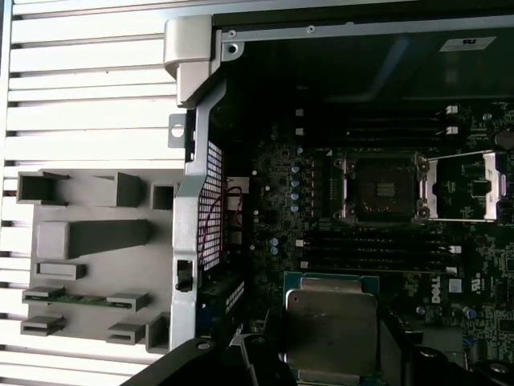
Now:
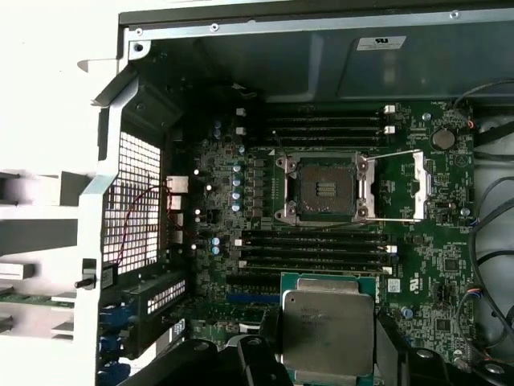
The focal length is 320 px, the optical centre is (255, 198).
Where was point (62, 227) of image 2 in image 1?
[121, 228]
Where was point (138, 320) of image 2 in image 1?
[219, 321]
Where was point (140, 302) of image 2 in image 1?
[221, 304]
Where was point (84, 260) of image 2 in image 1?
[179, 261]
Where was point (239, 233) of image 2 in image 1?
[299, 234]
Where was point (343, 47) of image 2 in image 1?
[427, 49]
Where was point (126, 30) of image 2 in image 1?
[219, 31]
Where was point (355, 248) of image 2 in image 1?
[416, 248]
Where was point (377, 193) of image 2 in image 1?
[438, 193]
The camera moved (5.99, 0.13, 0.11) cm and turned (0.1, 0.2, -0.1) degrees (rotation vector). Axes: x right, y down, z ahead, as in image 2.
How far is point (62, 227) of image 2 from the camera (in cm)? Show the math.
Match in image 1: (121, 228)
Lens distortion: small
Without the rotation = (121, 228) rotated by (-0.1, -0.2, 0.1) degrees = (120, 228)
Parallax in x = 120 - 62 = 58 px
Pixels from centre = 120 - 255 = -135 px
Depth = (focal length * move right - pixels from centre * move ahead) / parallax = (320 * 5.99 - (-135) * 0.11) / 58 = (1916.8 - (-14.85)) / 58 = 1931.65 / 58 = 33.3 cm
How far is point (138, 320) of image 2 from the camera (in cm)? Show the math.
Match in image 1: (219, 321)
Lens distortion: small
Without the rotation = (219, 321) rotated by (-0.1, -0.2, 0.1) degrees = (218, 322)
Parallax in x = 218 - 138 = 80 px
Pixels from centre = 218 - 255 = -37 px
Depth = (focal length * move right - pixels from centre * move ahead) / parallax = (320 * 5.99 - (-37) * 0.11) / 80 = (1916.8 - (-4.07)) / 80 = 1920.87 / 80 = 24.0 cm
